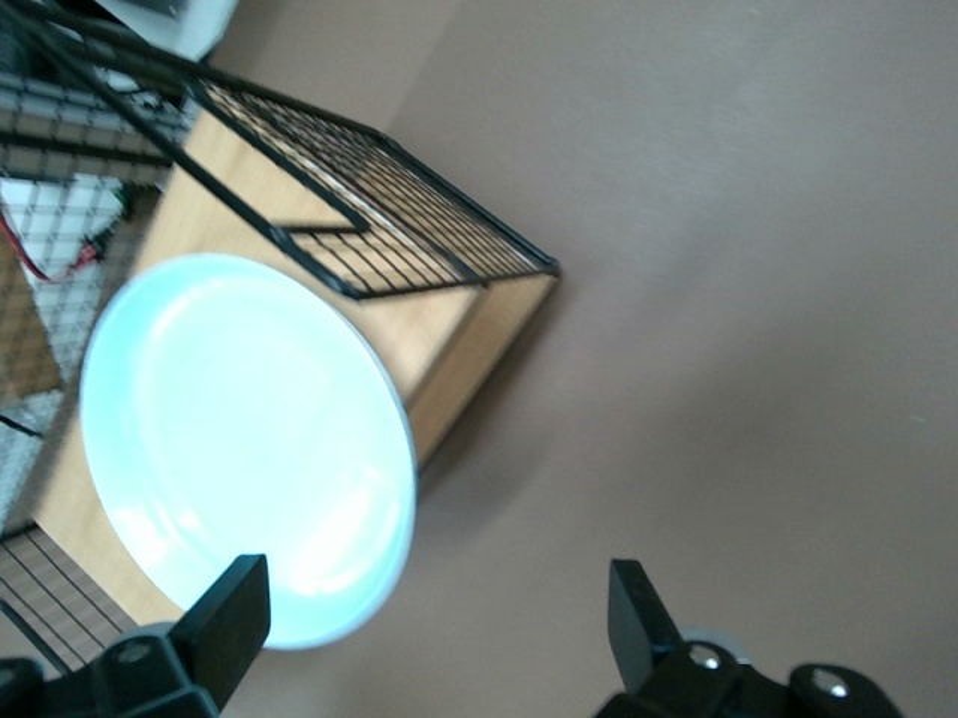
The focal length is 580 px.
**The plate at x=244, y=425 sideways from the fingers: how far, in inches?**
4.1 inches left

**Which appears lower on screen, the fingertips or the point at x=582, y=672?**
the point at x=582, y=672

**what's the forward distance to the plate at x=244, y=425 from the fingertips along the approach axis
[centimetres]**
11.8 centimetres

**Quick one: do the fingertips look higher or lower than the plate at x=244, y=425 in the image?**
lower

